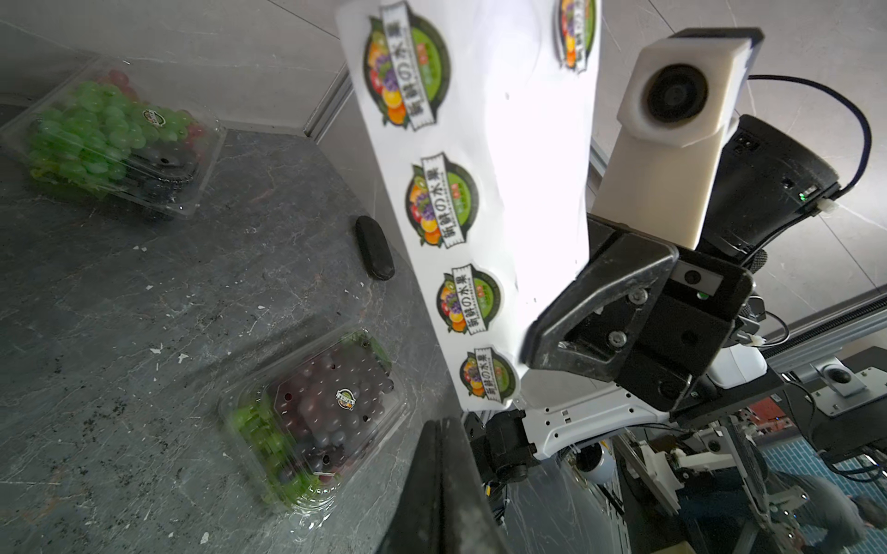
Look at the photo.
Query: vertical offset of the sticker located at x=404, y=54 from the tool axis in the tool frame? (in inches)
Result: up: 4
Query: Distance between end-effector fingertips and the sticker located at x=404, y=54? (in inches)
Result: 4
